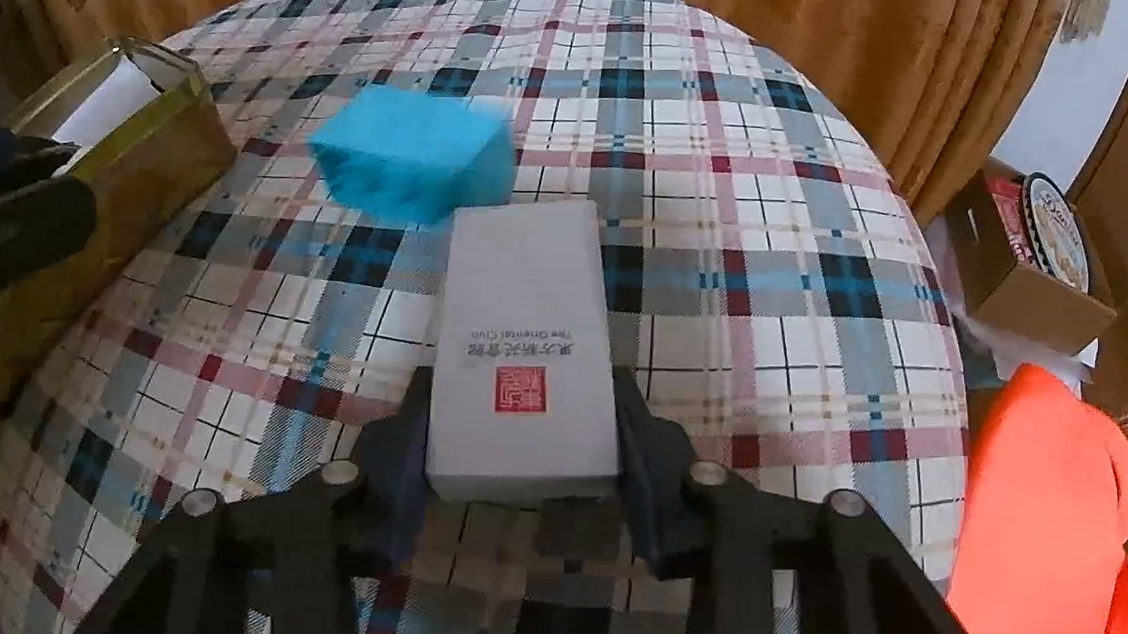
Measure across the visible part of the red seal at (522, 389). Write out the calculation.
Physical size ≈ 1.1 cm
Opposite edges: (495, 389), (546, 389)
Size in the image = 546 - 495 = 51 px
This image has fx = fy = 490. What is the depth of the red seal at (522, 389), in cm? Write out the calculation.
Distance = focal length × physical size / size in the image = 490 × 1.1 / 51 = 10.6 cm
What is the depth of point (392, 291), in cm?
15.1
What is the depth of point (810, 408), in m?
0.109
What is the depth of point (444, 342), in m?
0.110
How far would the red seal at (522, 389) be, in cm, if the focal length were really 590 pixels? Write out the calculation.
Distance = focal length × physical size / size in the image = 590 × 1.1 / 51 = 12.7 cm
